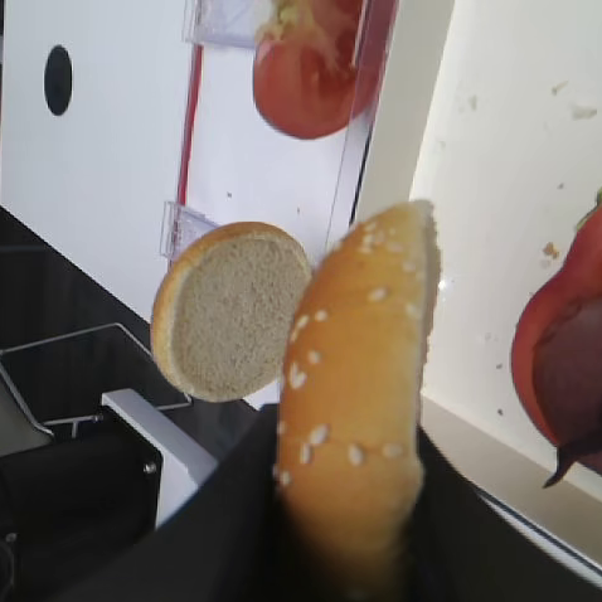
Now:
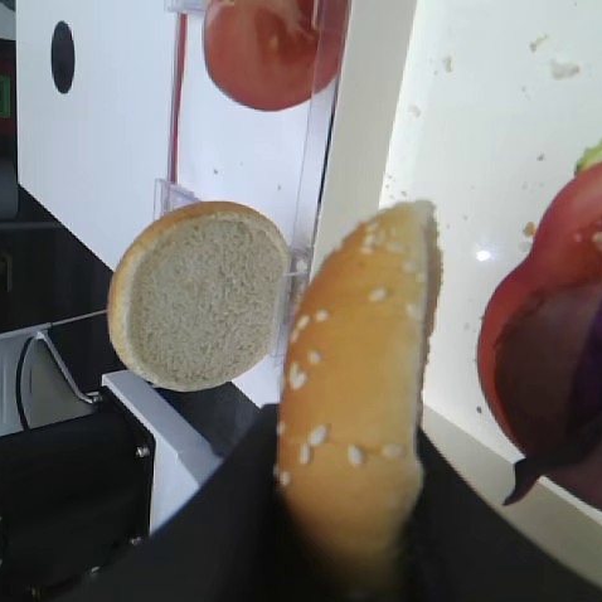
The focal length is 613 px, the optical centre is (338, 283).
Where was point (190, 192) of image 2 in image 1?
[201, 214]
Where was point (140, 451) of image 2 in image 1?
[148, 468]
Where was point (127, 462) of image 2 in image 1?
[135, 479]
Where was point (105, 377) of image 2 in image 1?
[105, 396]
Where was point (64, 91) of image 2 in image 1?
[59, 113]
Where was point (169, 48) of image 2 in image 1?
[182, 78]
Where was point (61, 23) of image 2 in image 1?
[57, 47]
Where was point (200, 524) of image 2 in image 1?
on the gripper
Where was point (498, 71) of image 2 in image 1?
[519, 111]
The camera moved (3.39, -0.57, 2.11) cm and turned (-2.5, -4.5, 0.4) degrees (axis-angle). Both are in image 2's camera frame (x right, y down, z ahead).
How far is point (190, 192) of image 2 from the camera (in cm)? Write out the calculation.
In image 1: (201, 214)
Lens distortion: small
With the camera's turn undone = (201, 214) rotated by (2.5, 4.5, -0.4) degrees = (250, 189)
Parallax in x = 250 - 190 = 60 px
Pixels from centre = 250 - 338 = -88 px
Depth = (focal length × move right - pixels from centre × move ahead) / parallax = (613 × 3.39 - (-88) × 2.11) / 60 = (2078.07 - (-185.68)) / 60 = 2263.75 / 60 = 37.7 cm
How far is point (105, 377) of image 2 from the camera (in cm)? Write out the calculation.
In image 1: (105, 396)
Lens distortion: small
With the camera's turn undone = (105, 396) rotated by (2.5, 4.5, -0.4) degrees = (161, 367)
Parallax in x = 161 - 105 = 56 px
Pixels from centre = 161 - 338 = -177 px
Depth = (focal length × move right - pixels from centre × move ahead) / parallax = (613 × 3.39 - (-177) × 2.11) / 56 = (2078.07 - (-373.47)) / 56 = 2451.54 / 56 = 43.8 cm
